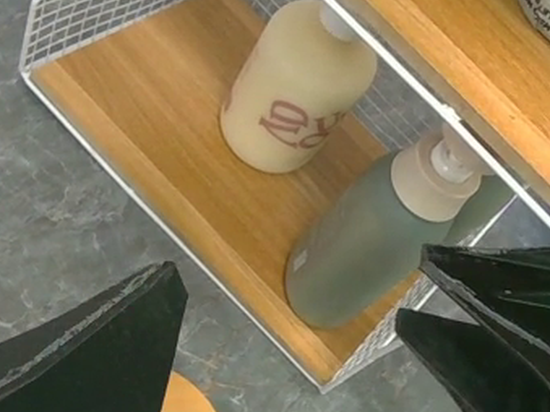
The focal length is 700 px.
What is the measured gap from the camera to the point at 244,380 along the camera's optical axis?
46.4 cm

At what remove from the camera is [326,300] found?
17.80 inches

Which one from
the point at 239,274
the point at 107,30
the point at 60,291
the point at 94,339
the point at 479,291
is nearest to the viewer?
the point at 94,339

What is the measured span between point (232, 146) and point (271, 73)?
84 mm

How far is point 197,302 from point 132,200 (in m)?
0.08

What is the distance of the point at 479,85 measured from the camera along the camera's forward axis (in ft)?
0.96

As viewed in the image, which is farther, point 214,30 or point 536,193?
point 214,30

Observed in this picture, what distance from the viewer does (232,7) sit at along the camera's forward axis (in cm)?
59.4

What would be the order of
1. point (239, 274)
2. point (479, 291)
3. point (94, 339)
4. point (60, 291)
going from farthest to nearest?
point (239, 274) → point (60, 291) → point (479, 291) → point (94, 339)

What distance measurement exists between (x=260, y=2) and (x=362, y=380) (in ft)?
1.10

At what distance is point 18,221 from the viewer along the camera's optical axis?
46.1cm

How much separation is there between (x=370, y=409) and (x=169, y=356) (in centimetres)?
36.9

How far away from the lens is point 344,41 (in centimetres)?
43.0

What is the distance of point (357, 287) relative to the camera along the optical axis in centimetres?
43.1

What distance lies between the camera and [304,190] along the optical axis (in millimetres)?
536

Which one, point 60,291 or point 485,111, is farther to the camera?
point 60,291

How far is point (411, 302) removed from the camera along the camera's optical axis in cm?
51.2

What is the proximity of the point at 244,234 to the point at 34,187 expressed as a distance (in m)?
0.14

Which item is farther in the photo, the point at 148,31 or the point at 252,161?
the point at 148,31

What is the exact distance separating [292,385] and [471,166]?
0.673 ft

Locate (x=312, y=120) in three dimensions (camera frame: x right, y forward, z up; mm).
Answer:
(26, 463, 56)

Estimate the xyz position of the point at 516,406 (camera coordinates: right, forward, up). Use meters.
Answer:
(0.103, 0.289, -0.086)

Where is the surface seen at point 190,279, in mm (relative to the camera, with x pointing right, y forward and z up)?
(-54, 484, -49)
